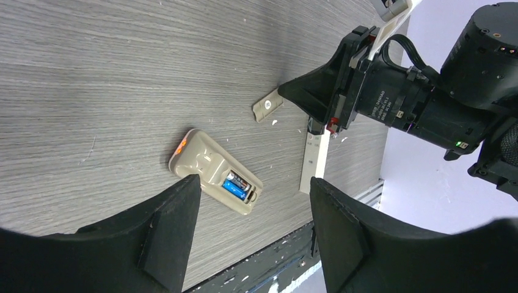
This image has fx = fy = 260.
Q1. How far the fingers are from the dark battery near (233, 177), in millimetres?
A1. Roughly 145 millimetres.

